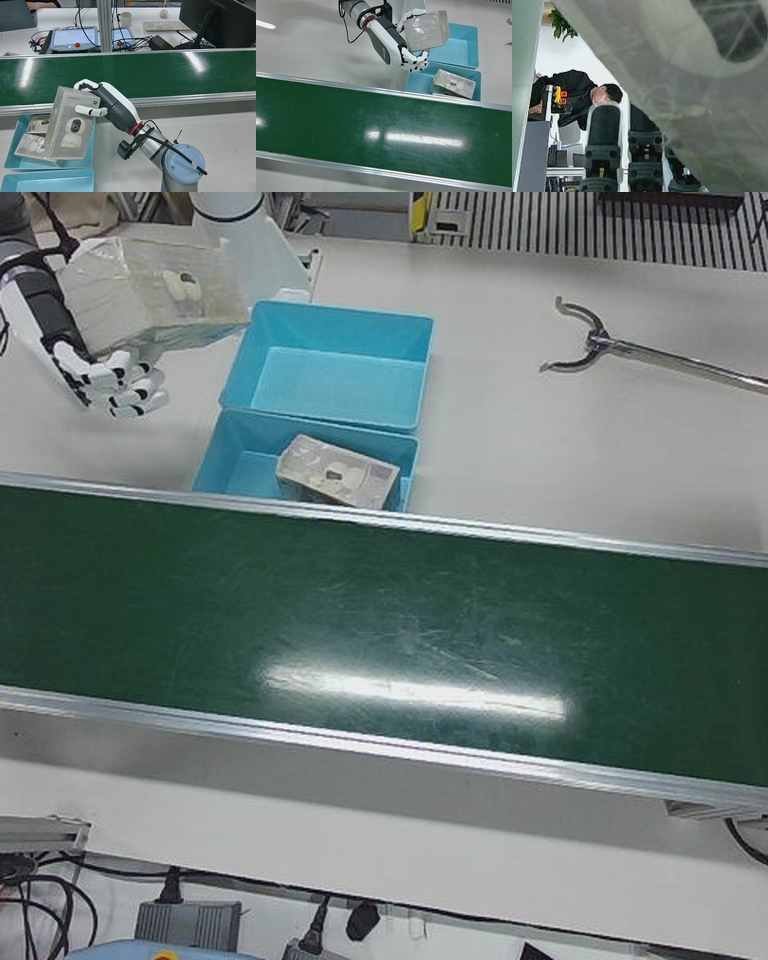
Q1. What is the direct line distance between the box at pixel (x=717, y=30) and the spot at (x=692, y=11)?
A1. Approx. 0.007 m.

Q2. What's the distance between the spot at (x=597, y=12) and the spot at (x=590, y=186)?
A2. Approx. 0.075 m.

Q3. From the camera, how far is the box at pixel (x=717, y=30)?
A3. Approx. 0.106 m.

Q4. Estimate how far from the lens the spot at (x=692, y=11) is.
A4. Approx. 0.105 m.

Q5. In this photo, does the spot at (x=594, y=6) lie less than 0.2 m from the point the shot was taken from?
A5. Yes.

